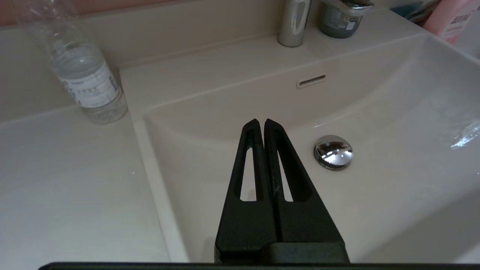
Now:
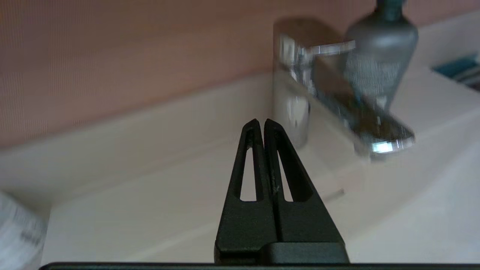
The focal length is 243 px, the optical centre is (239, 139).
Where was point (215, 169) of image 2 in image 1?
[234, 55]
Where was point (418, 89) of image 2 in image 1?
[379, 21]
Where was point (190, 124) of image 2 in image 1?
[218, 17]
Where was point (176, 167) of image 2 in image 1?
[203, 51]
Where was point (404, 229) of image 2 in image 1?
[358, 114]
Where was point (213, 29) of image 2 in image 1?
out of view
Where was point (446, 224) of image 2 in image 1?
[383, 111]
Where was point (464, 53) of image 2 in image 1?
[413, 1]
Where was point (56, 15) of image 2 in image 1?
out of view
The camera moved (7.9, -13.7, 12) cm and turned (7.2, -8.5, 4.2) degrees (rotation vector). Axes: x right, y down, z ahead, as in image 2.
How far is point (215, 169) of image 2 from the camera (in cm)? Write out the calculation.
Same point in image 1: (234, 55)
Lens distortion: small
With the camera's turn undone = (234, 55) rotated by (-7.2, 8.5, -4.2) degrees = (265, 87)
Shift in y = 87 - 169 = -82 px
Pixels from centre = 87 - 139 = -52 px
Depth = (focal length · move down - pixels from centre · move ahead) / shift = (243 · (-13.7) - (-52) · 12) / (-82) = (-3329.1 - (-624)) / (-82) = -2705.1 / (-82) = 33.0 cm
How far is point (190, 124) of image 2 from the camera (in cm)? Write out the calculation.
Same point in image 1: (218, 17)
Lens distortion: small
With the camera's turn undone = (218, 17) rotated by (-7.2, 8.5, -4.2) degrees = (247, 54)
Shift in y = 54 - 124 = -70 px
Pixels from centre = 54 - 139 = -85 px
Depth = (focal length · move down - pixels from centre · move ahead) / shift = (243 · (-13.7) - (-85) · 12) / (-70) = (-3329.1 - (-1020)) / (-70) = -2309.1 / (-70) = 33.0 cm
